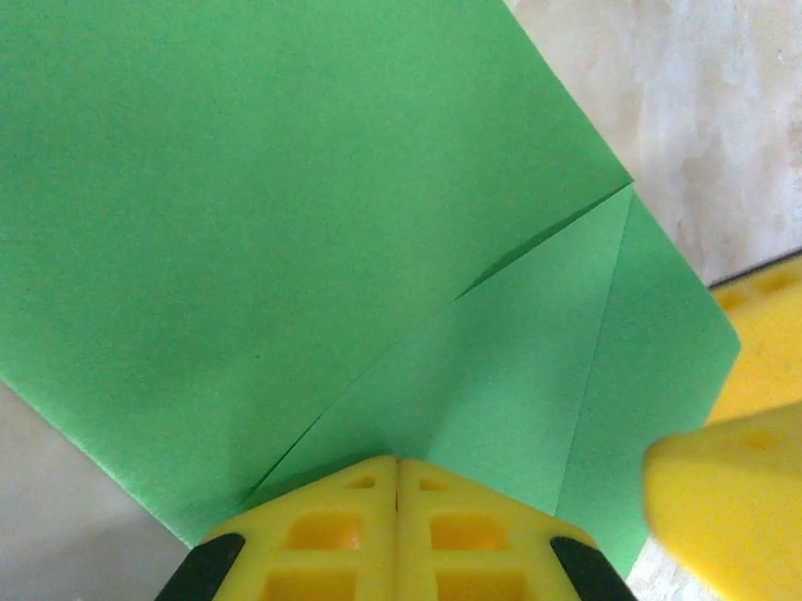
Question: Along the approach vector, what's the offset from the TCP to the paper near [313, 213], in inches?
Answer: 0.3 inches.

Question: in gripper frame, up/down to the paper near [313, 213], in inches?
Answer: Up by 2.0 inches.

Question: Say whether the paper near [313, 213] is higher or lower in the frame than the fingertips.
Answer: Higher.

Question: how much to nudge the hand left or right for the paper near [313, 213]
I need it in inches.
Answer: Left by 0.5 inches.

